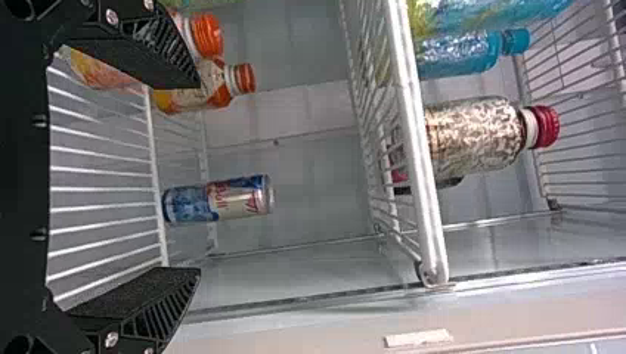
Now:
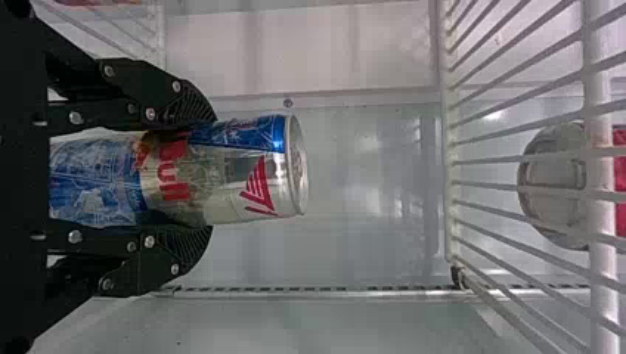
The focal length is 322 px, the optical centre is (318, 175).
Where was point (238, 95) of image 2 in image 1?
[247, 141]
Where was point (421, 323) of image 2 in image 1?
[351, 247]
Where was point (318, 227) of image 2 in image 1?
[299, 211]
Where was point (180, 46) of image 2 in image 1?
[212, 118]
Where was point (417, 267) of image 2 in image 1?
[357, 227]
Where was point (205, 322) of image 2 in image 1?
[243, 260]
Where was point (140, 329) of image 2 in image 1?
[212, 265]
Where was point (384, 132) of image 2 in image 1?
[330, 153]
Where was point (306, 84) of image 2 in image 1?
[284, 132]
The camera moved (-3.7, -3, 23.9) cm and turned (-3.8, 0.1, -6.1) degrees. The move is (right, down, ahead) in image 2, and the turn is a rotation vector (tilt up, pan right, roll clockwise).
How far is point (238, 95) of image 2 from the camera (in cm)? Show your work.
Same point in image 1: (247, 141)
Lens distortion: small
With the camera's turn undone = (247, 141) rotated by (3.8, -0.1, 6.1) degrees = (251, 112)
Parallax in y = 112 − 95 = 17 px
Pixels from centre = 112 − 175 = -63 px
Depth = (focal length × move down − pixels from centre × move ahead) / parallax = (322 × (-3) − (-63) × 23.9) / 17 = (-966 − (-1505.7)) / 17 = 539.7 / 17 = 31.7 cm
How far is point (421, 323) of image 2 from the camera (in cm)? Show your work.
Same point in image 1: (351, 247)
Lens distortion: small
With the camera's turn undone = (351, 247) rotated by (3.8, -0.1, 6.1) degrees = (343, 228)
Parallax in y = 228 − 323 = -95 px
Pixels from centre = 228 − 175 = 53 px
Depth = (focal length × move down − pixels from centre × move ahead) / parallax = (322 × (-3) − 53 × 23.9) / (-95) = (-966 − 1266.7) / (-95) = -2232.7 / (-95) = 23.5 cm
